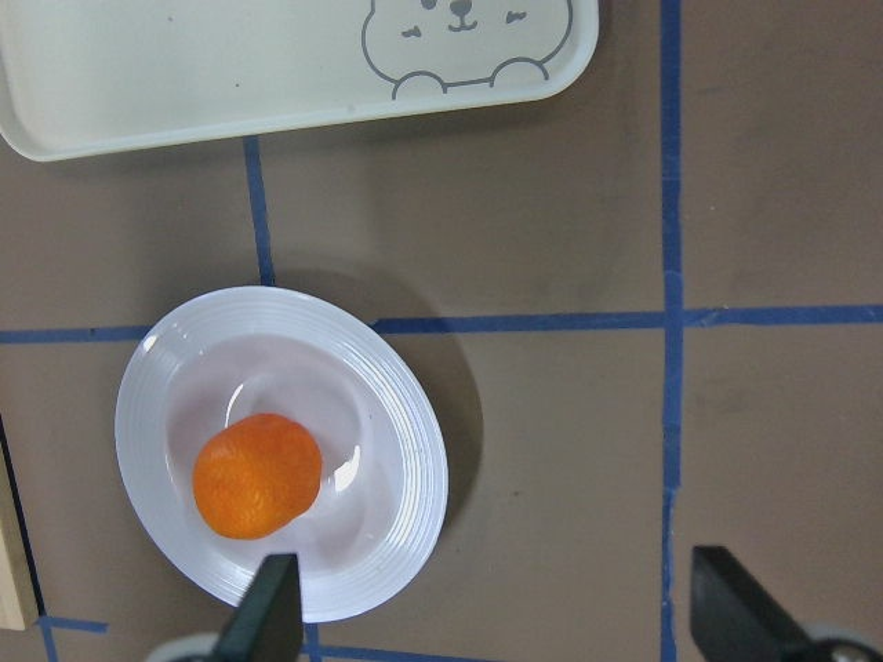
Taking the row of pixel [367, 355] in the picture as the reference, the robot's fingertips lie below it.
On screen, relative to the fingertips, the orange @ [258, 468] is higher.
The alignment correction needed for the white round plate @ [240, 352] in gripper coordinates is 14.0 centimeters left and 2.3 centimeters up.
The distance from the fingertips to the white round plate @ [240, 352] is 28.1 centimeters.
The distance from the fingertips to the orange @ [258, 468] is 23.5 centimeters.
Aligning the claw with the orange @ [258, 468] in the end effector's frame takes 11.8 centimeters left and 3.8 centimeters down.
